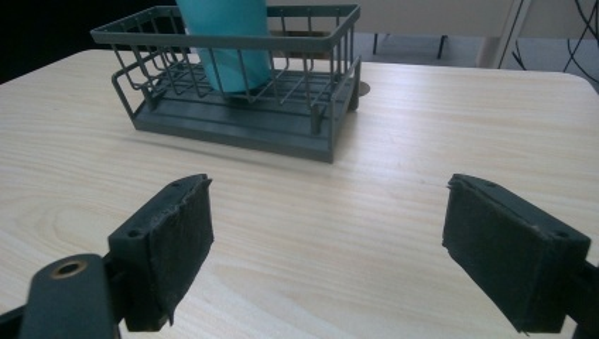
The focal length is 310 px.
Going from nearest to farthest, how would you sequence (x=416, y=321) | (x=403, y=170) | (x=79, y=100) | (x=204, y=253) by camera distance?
(x=204, y=253), (x=416, y=321), (x=403, y=170), (x=79, y=100)

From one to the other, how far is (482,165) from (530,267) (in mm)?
209

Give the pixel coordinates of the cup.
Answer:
(225, 19)

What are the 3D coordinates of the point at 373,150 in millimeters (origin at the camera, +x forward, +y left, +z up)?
(277, -67, 17)

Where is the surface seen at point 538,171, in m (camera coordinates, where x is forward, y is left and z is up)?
(0.238, -0.188, -0.002)

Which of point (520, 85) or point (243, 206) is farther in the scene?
point (520, 85)

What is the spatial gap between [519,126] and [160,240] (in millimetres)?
326

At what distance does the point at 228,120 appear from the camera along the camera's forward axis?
1.001ft

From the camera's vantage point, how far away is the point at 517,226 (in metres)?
0.07

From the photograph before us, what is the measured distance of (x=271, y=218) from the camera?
228 millimetres

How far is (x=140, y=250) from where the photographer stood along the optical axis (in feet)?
0.21

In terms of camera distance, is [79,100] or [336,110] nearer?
[336,110]

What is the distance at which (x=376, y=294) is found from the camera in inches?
6.95

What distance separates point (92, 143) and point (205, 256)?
31.3 cm

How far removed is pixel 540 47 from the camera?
5.440ft

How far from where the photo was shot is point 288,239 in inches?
8.32

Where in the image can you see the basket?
[240,112]

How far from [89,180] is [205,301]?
0.18m

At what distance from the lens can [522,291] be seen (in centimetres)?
6.9
